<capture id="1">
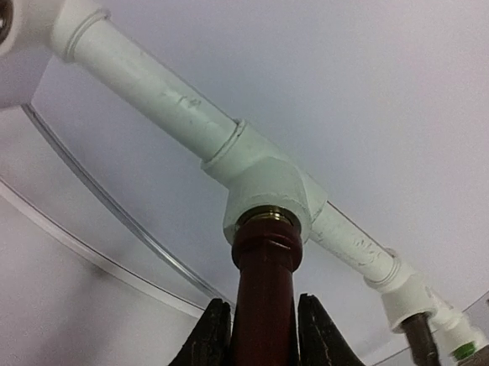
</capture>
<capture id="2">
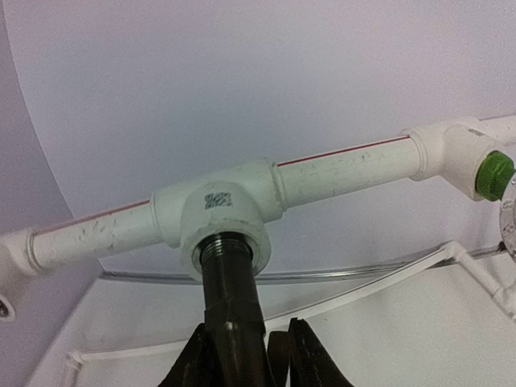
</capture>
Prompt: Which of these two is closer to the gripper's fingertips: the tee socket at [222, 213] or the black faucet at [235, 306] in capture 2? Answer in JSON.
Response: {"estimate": "black faucet"}

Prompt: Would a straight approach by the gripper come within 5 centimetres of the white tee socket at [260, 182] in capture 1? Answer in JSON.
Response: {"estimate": true}

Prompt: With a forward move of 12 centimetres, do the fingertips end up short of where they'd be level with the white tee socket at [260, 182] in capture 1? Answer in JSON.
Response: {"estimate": false}

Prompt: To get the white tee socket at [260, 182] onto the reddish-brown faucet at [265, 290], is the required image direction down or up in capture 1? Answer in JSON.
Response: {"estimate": "down"}

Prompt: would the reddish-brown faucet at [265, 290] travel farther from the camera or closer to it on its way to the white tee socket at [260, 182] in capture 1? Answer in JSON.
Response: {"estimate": "farther"}

